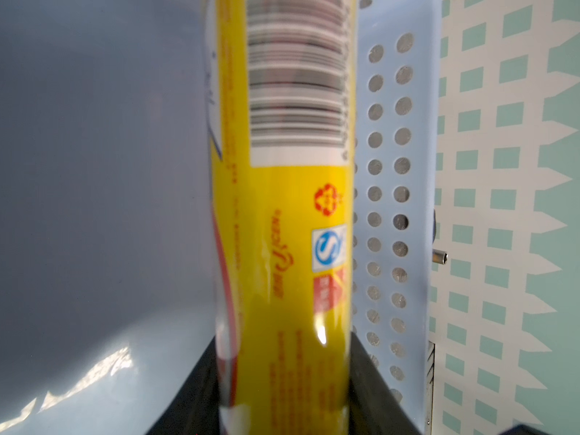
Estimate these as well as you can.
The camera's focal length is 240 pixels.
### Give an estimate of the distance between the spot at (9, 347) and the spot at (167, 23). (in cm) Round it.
13 cm

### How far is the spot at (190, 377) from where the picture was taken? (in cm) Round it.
6 cm

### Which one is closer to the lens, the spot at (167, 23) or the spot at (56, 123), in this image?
The spot at (56, 123)

